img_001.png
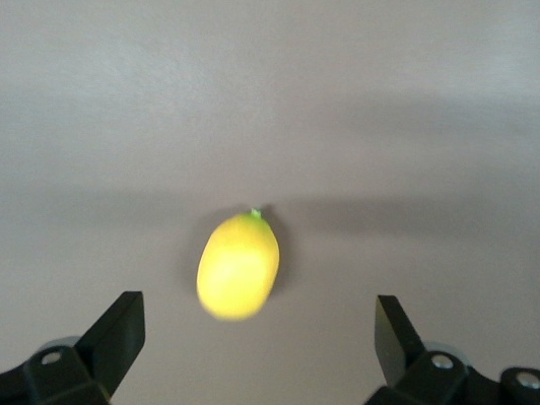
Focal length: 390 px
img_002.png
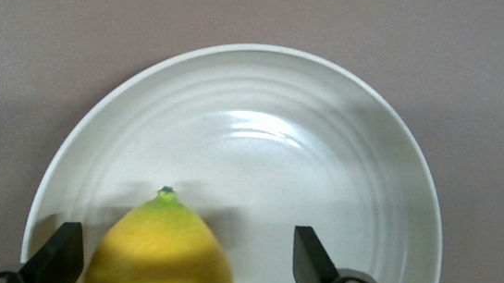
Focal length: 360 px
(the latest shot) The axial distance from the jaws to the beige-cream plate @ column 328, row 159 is 2.1 cm.
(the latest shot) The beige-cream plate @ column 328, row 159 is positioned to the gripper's right.
